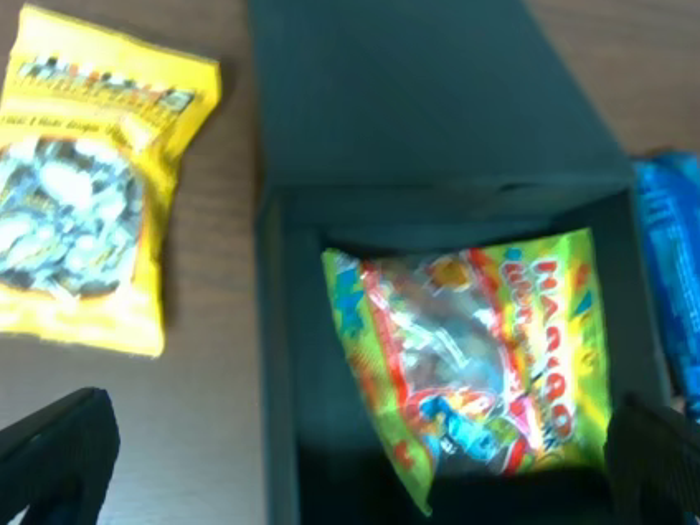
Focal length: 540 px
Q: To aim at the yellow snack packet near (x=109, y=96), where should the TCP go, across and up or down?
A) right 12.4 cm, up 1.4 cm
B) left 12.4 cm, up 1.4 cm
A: B)
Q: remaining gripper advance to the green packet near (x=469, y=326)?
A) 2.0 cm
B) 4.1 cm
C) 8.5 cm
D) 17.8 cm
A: D)
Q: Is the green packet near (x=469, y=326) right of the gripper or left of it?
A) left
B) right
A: B)
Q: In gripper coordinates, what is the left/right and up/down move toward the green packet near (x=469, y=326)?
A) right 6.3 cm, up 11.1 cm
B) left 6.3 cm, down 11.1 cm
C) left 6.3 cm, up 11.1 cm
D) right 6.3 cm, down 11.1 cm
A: D)
